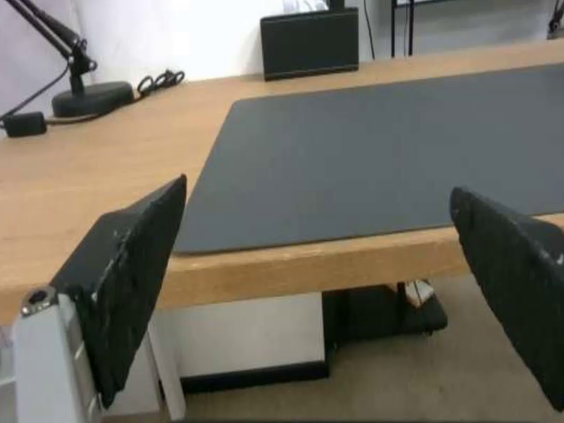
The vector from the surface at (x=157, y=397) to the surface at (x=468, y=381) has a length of 98 cm.
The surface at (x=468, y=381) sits 106 cm from the camera.
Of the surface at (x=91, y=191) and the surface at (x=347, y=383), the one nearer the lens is the surface at (x=91, y=191).
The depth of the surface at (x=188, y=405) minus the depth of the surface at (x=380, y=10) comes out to -166 cm.
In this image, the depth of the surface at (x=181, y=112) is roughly 58 cm.
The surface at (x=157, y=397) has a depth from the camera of 111 cm.
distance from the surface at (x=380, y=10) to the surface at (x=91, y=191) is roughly 294 cm
